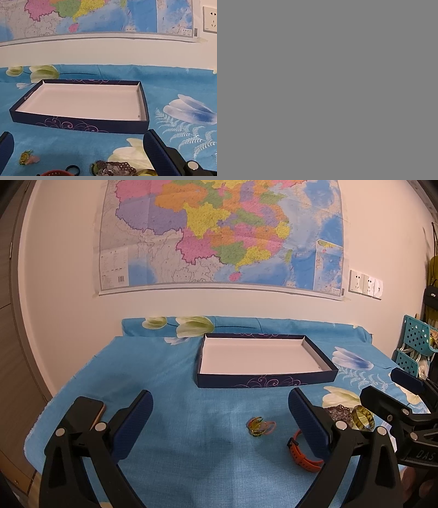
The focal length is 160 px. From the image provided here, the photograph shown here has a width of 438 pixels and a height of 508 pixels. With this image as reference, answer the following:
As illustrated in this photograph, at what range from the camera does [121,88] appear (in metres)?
0.454

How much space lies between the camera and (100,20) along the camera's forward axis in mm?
484

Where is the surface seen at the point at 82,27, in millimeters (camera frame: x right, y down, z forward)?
(-82, -202, 498)

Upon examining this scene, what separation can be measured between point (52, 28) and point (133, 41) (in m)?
0.282

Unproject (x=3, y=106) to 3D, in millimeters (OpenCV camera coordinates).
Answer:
(-287, 52, 366)

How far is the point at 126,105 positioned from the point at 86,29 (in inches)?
11.21

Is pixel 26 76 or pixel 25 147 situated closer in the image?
pixel 25 147

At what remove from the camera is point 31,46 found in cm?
53.4

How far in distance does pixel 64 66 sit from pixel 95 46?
0.131 meters

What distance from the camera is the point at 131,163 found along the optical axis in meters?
0.231

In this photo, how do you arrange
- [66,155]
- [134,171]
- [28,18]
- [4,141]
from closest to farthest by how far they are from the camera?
[4,141] → [134,171] → [66,155] → [28,18]

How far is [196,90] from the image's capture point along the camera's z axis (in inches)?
18.08

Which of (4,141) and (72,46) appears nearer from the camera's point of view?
(4,141)

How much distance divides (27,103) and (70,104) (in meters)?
0.113

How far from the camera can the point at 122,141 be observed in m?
0.279

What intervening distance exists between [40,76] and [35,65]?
0.171 feet

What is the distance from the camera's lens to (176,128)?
0.304 m

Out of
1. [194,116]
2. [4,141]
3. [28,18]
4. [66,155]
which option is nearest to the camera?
[4,141]

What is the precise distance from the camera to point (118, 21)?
48.3cm

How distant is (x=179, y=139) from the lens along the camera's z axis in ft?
0.903

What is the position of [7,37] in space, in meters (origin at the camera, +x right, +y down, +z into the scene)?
(-0.399, -0.211, 0.522)

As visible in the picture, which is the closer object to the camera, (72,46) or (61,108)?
(61,108)

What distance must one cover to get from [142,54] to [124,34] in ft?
0.291
